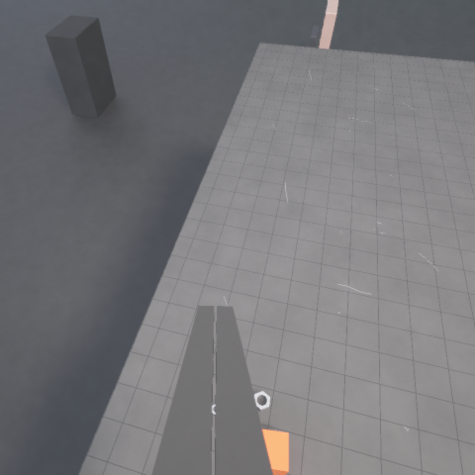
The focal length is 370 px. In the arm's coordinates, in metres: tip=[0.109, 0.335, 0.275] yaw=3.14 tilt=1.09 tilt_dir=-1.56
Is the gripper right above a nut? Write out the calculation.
Nut: at (266, 399)
Spot straight below the gripper: (217, 461)
Error right in the image: about 0.051 m
Error up in the image: about 0.056 m
Image right, in the arm's axes = (cos(yaw), sin(yaw)) = (cos(3.14), sin(3.14)) = (-1.000, 0.002)
Image up, in the arm's axes = (-sin(yaw), cos(yaw)) = (-0.002, -1.000)
Move = error right * image right + error up * image up = 0.051 * (-1.000, 0.002) + 0.056 * (-0.002, -1.000) = (-0.051, -0.056) m
New position = tip + move = (0.109, 0.335) + (-0.051, -0.056) = (0.058, 0.279) m
Distance to move = sqrt((-0.051)^2 + (-0.056)^2) = 0.076 m
Lined up (within 0.02 m)? 0.076 >= 0.02, so no
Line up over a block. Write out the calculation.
Block: at (277, 450)
Spot straight below the gripper: (217, 461)
Error right in the image: about 0.055 m
Error up in the image: about 0.005 m
Image right, in the arm's axes = (cos(yaw), sin(yaw)) = (cos(3.14), sin(3.14)) = (-1.000, 0.002)
Image up, in the arm's axes = (-sin(yaw), cos(yaw)) = (-0.002, -1.000)
Move = error right * image right + error up * image up = 0.055 * (-1.000, 0.002) + 0.005 * (-0.002, -1.000) = (-0.055, -0.005) m
New position = tip + move = (0.109, 0.335) + (-0.055, -0.005) = (0.054, 0.330) m
Distance to move = sqrt((-0.055)^2 + (-0.005)^2) = 0.055 m
Already lined up (within 0.02 m)? 0.055 >= 0.02, so no
